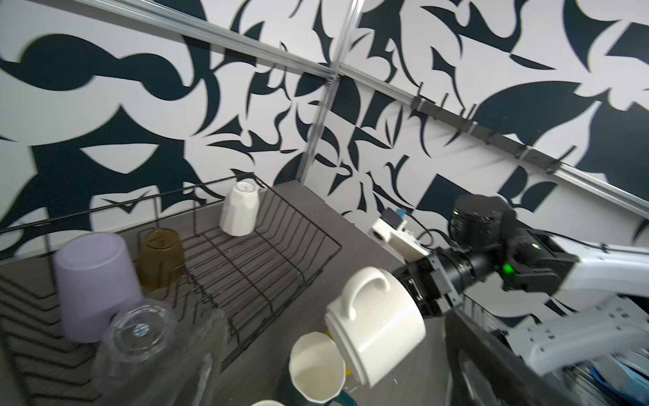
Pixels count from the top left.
Q: the spot at <347, 95> further than 200 centimetres from cam
A: No
Q: Which sits closer to the camera, the spot at <559, 175> or the spot at <355, 195>, in this frame?
A: The spot at <559, 175>
Q: Say the depth of the spot at <191, 229>.
A: 56.3 centimetres
